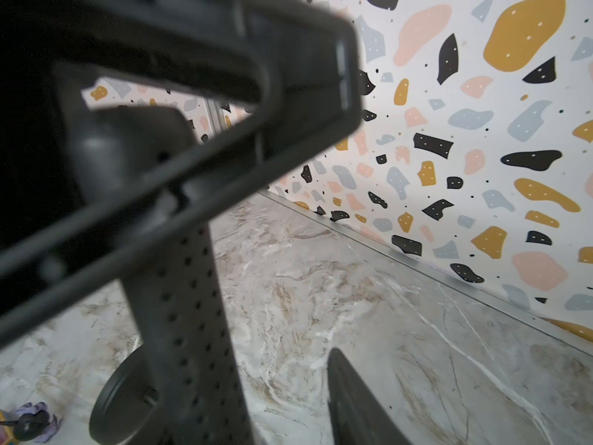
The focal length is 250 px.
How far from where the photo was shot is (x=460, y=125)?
364 millimetres

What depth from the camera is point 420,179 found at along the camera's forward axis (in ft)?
1.43

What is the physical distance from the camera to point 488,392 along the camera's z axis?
34.2cm

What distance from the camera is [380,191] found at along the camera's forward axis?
1.620ft

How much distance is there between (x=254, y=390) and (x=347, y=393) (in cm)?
33.0

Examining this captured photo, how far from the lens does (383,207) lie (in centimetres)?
51.0

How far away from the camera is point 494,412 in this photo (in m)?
0.33

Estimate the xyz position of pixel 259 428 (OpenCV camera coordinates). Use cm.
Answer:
(-4.9, 24.3, 31.3)

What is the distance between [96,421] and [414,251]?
53.3 centimetres

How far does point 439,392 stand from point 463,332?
9.6cm

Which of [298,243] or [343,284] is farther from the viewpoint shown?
[298,243]

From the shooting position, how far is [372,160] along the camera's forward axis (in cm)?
47.0

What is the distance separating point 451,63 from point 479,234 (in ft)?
0.78

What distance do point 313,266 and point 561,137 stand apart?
1.182 feet

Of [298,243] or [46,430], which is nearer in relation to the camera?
[46,430]

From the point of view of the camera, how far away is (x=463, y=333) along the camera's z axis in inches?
15.57

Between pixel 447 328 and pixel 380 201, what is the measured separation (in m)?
0.22

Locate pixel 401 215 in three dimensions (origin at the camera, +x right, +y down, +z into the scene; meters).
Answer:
(0.193, -0.013, 0.491)

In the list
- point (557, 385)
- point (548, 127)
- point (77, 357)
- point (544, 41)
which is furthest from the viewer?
point (77, 357)

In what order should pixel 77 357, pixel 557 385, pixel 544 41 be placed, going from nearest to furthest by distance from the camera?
pixel 544 41, pixel 557 385, pixel 77 357

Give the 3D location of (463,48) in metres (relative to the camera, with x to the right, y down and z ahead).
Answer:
(0.197, -0.194, 0.321)

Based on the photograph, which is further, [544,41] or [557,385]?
[557,385]

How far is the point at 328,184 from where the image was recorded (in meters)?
0.57
